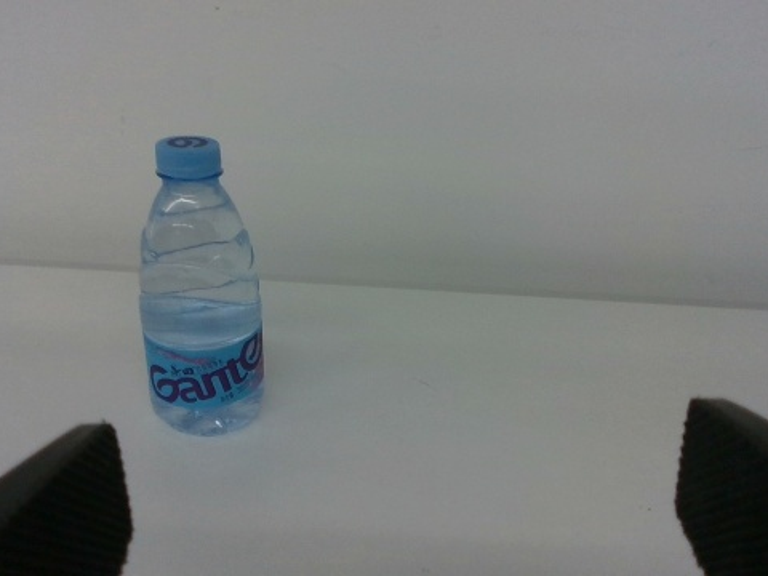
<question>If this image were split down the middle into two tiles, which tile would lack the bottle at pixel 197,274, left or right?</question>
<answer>right</answer>
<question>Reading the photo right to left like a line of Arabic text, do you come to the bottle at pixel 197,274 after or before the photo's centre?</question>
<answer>after</answer>
